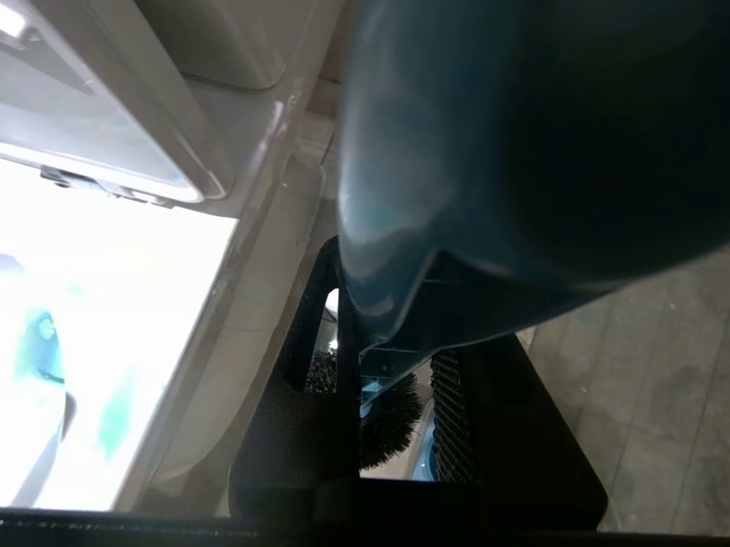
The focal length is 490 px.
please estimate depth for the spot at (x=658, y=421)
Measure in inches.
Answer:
Approximately 25.8 inches.
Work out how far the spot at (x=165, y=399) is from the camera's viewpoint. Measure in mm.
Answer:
Approximately 316 millimeters.
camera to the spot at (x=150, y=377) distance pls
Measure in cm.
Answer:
Approximately 31.9 centimeters.
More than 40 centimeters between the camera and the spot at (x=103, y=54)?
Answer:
No.
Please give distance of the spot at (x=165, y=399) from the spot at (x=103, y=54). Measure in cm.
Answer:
Approximately 22.0 centimeters.
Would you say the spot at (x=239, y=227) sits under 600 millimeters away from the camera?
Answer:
Yes.
